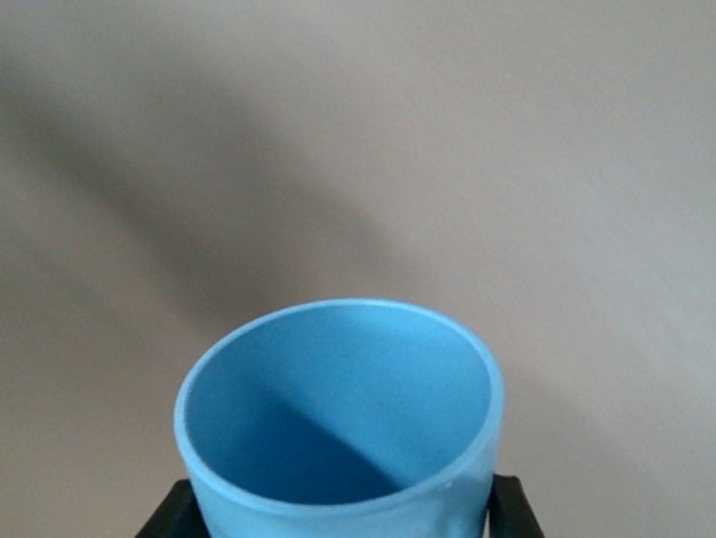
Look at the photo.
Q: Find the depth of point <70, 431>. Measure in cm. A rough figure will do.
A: Approx. 39cm.
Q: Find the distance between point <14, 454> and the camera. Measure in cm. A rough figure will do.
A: Approx. 40cm.
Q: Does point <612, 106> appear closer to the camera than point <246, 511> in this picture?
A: No.
